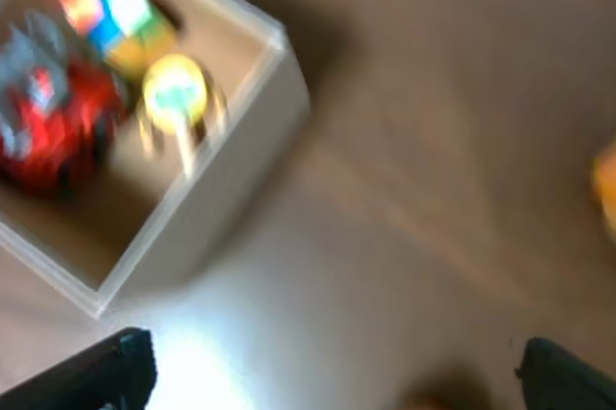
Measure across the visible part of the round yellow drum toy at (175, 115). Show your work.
True size ≈ 7.5 cm
Edges: (156, 152), (200, 69)
Size in pixels = √((200 - 156)² + (152 - 69)²) = 94 px
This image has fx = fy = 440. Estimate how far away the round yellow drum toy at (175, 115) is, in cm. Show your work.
Depth = focal length × true size / size in pixels = 440 × 7.5 / 94 = 35.1 cm
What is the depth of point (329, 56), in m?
0.353
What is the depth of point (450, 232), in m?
0.329
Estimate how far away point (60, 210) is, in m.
0.336
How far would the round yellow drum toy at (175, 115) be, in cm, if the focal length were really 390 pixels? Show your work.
Depth = focal length × true size / size in pixels = 390 × 7.5 / 94 = 31.1 cm
